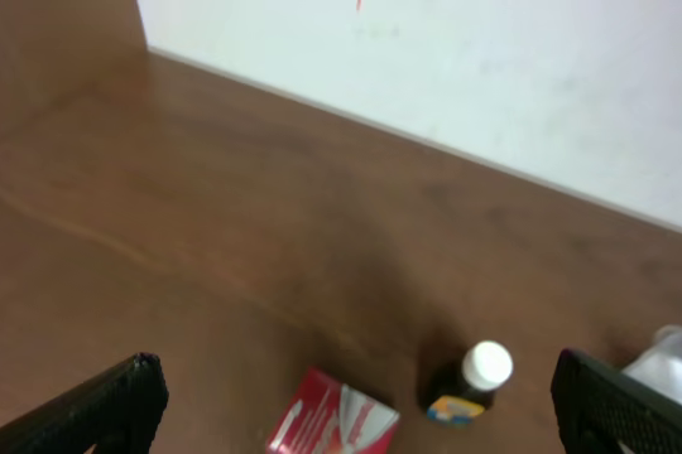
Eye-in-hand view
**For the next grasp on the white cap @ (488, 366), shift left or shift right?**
right

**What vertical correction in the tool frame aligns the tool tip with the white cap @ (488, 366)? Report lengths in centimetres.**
down by 14.3 cm

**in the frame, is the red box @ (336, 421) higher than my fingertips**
no

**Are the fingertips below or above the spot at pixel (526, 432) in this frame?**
above

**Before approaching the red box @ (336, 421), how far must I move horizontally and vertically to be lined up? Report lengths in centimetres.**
left by 1.0 cm, then down by 21.0 cm

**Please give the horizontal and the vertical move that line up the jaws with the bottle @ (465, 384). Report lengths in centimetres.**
right by 8.7 cm, then down by 16.6 cm

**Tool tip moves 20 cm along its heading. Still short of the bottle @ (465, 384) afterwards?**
no

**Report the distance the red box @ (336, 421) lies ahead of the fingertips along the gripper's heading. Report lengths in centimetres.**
15.4 cm

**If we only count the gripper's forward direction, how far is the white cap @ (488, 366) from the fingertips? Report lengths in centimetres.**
14.6 cm

